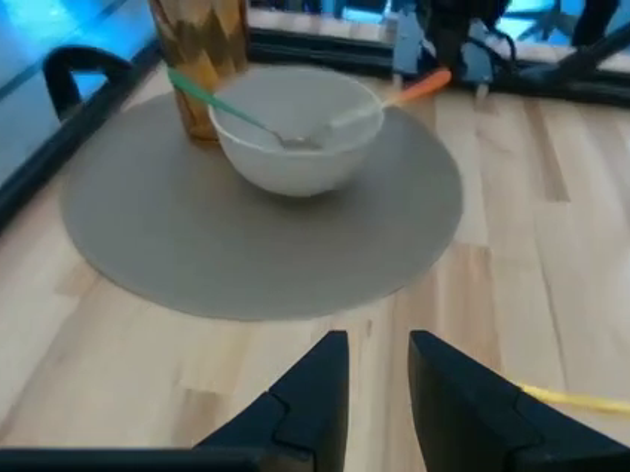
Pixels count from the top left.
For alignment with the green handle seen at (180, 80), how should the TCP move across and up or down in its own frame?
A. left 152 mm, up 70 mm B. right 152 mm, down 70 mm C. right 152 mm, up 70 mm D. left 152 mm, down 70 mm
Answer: A. left 152 mm, up 70 mm
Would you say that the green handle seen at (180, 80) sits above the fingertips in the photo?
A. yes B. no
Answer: A. yes
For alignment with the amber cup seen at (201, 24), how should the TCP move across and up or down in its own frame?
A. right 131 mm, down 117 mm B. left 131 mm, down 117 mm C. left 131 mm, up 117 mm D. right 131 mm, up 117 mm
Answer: C. left 131 mm, up 117 mm
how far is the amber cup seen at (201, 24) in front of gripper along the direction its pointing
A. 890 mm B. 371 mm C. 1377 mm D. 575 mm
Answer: B. 371 mm
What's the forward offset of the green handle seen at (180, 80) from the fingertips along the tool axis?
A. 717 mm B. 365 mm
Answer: B. 365 mm
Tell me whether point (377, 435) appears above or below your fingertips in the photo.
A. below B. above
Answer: A. below
